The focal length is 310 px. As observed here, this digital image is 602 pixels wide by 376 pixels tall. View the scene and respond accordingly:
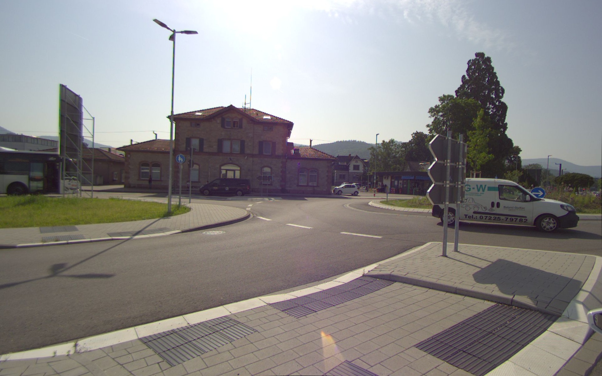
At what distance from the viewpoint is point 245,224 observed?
11.3m

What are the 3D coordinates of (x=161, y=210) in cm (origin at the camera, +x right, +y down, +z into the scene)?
(-618, 86, 1341)

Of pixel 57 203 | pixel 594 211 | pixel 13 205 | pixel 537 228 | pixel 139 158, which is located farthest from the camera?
pixel 139 158

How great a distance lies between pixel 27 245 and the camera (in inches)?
285

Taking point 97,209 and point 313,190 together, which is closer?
point 97,209

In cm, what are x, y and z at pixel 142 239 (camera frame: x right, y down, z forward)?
(-432, 126, 831)

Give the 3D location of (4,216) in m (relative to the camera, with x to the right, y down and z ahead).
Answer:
(-9.77, 0.84, 10.11)

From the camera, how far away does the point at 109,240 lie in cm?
812

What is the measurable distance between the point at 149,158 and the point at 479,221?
37.2 meters

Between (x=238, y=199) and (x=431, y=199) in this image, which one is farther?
(x=238, y=199)

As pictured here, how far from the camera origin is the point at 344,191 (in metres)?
43.1

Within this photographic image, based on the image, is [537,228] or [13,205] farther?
[13,205]

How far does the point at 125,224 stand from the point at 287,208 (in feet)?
28.7

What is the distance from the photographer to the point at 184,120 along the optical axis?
38305 millimetres

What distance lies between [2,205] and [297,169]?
30.6m

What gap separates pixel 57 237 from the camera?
8.18 metres

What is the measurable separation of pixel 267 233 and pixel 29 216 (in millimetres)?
8264

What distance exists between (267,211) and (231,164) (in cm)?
2790

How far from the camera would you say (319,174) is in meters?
40.4

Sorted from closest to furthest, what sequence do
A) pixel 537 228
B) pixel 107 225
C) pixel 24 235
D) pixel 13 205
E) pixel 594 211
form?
pixel 24 235
pixel 107 225
pixel 537 228
pixel 13 205
pixel 594 211

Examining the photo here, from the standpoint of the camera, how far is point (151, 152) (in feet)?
126

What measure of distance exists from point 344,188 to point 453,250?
36243 mm

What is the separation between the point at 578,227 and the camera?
10891 mm
